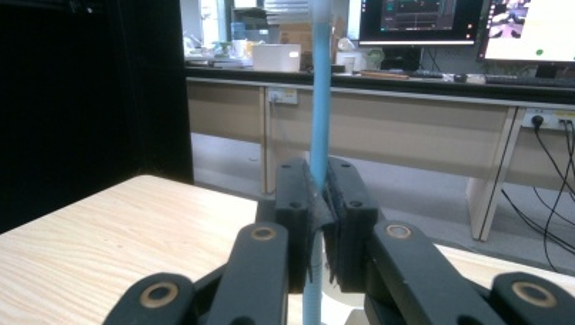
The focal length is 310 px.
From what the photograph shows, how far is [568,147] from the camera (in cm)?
114.8

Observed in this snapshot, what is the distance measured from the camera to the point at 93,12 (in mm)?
1209

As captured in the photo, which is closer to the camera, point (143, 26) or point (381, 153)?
point (143, 26)

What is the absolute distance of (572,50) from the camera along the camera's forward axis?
129.5 centimetres

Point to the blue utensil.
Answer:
(321, 77)

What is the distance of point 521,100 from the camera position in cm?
87.5

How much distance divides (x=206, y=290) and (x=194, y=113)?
1.970 m

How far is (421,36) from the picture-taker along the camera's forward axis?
1.565 meters

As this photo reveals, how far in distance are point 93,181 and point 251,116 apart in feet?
2.761

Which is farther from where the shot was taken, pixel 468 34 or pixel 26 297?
pixel 468 34

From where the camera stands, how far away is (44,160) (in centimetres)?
119.4

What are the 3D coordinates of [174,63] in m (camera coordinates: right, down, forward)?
(-0.486, -0.428, 1.330)

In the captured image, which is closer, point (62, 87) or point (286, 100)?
point (62, 87)

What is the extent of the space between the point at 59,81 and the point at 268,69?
3.025 ft

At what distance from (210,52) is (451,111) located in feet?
4.830

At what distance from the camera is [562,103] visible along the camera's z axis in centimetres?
83.7

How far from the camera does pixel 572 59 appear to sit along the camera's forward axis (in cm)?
130.5

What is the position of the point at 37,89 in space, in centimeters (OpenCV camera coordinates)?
(-92.7, -27.3, 113.4)
